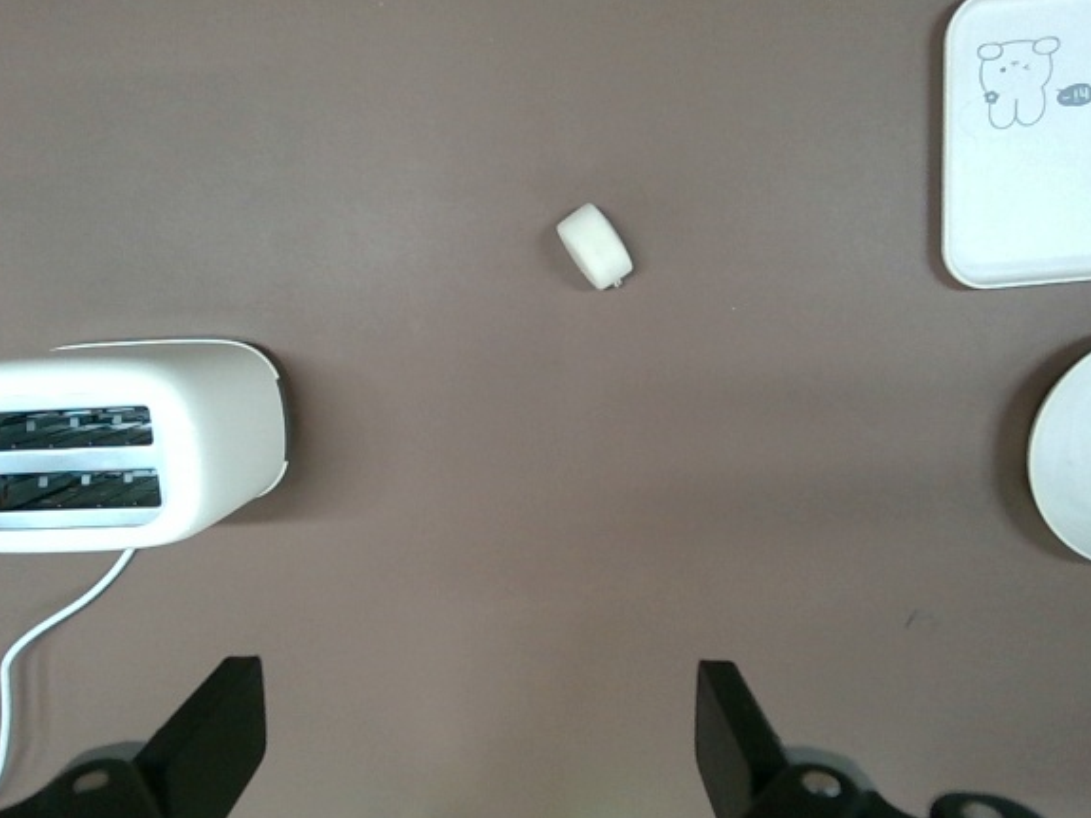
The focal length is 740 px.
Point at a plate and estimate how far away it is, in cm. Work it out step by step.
Position in the image: (1078, 437)
Edges: (1077, 365), (1077, 551)
Size in the image = 551 − 365 = 186 px
Physical size ≈ 15.2 cm
Distance = focal length × physical size ÷ size in the image = 740 × 15.2 ÷ 186 = 60.5 cm
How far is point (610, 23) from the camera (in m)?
0.564
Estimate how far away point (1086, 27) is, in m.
0.548
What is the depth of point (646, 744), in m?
0.667
